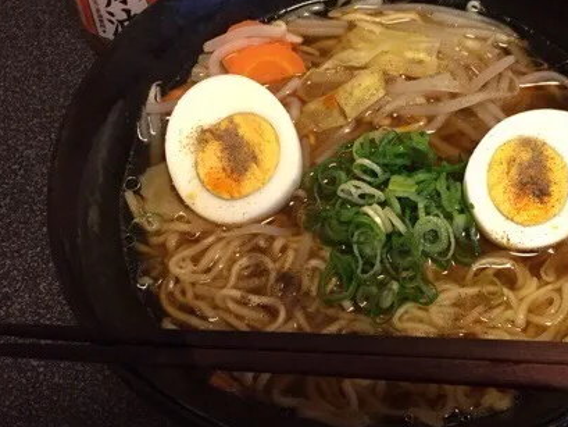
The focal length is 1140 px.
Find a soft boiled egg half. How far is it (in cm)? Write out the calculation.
Location: (232, 150)
Edge pixels: (207, 78), (257, 220)
Span in the image = sqrt((257 - 207)^2 + (220 - 78)^2) = 151 px
Actual span: about 5.1 cm
Distance = focal length * actual span / span in the image = 1140 * 5.1 / 151 = 38.5 cm
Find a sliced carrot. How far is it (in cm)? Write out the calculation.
Location: (265, 63)
Edge pixels: (222, 61), (304, 63)
Span in the image = sqrt((304 - 222)^2 + (63 - 61)^2) = 82 px
Actual span: about 3.0 cm
Distance = focal length * actual span / span in the image = 1140 * 3.0 / 82 = 41.7 cm
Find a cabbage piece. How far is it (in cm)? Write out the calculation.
Location: (386, 52)
Edge pixels: (324, 63), (436, 54)
Span in the image = sqrt((436 - 324)^2 + (63 - 54)^2) = 112 px
Actual span: about 4.1 cm
Distance = focal length * actual span / span in the image = 1140 * 4.1 / 112 = 41.7 cm
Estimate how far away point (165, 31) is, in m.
0.402
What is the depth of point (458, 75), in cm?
41.8
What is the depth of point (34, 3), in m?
0.456
